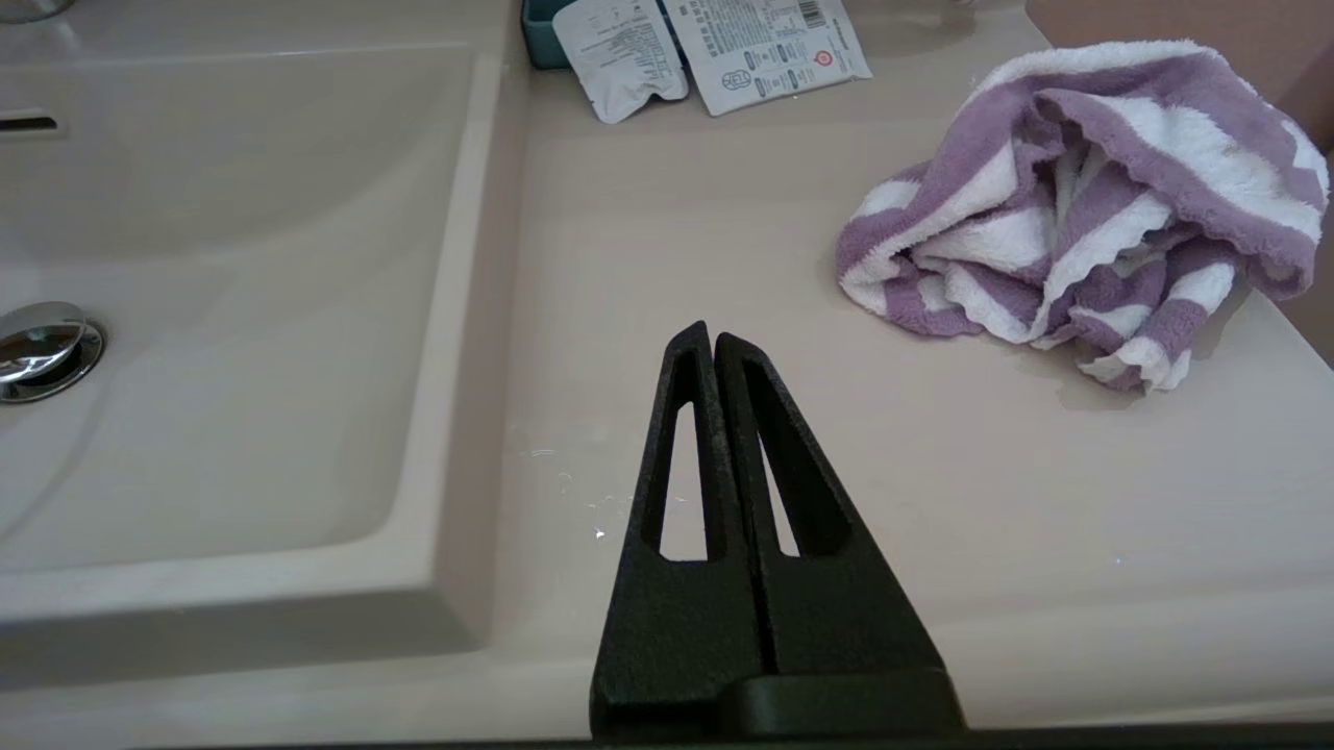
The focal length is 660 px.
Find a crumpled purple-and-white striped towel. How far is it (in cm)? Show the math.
Pixel: (1084, 199)
Edges: (1051, 347), (1133, 42)
Apparent span = √((1133 - 1051)² + (347 - 42)²) = 316 px
Real span ≈ 13.3 cm
Distance from the camera = focal length × real span / apparent span = 660 × 13.3 / 316 = 27.8 cm
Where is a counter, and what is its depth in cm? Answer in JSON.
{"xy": [730, 260], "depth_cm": 33.2}
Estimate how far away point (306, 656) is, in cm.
22.4
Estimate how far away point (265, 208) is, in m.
0.409
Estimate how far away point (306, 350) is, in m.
0.350
